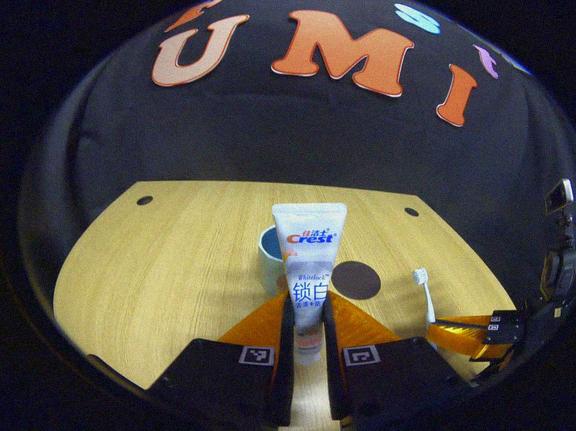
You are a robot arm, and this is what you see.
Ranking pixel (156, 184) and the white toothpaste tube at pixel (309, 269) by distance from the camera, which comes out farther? pixel (156, 184)
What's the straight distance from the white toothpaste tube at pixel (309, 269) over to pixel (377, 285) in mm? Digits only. 272
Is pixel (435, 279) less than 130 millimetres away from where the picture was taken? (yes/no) no
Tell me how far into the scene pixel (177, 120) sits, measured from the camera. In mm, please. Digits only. 432
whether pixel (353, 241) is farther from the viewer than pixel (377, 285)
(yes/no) yes
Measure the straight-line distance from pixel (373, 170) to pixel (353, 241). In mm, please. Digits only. 334
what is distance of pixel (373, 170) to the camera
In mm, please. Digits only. 587
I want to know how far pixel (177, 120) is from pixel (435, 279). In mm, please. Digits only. 818
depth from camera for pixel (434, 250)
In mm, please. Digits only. 388
